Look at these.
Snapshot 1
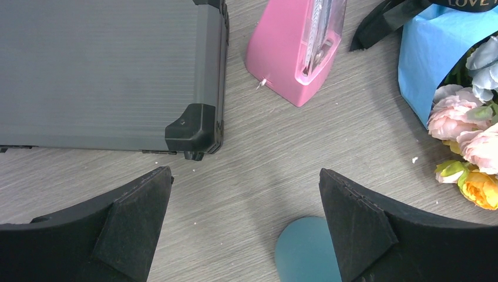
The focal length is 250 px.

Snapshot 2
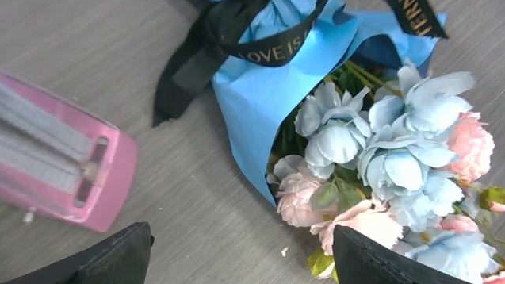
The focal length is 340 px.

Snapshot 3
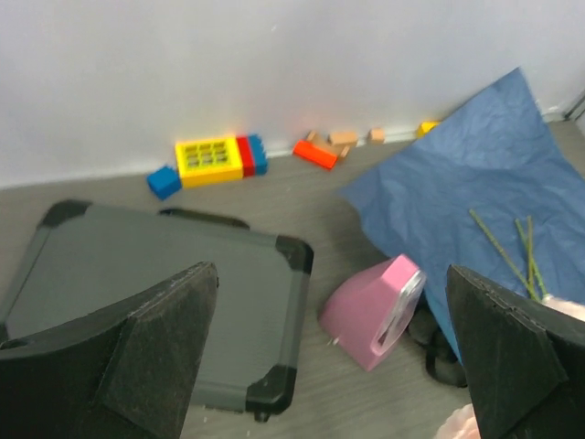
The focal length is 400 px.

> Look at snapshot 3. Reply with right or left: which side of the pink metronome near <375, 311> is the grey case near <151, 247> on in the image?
left
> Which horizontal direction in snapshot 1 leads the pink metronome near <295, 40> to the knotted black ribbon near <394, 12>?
right
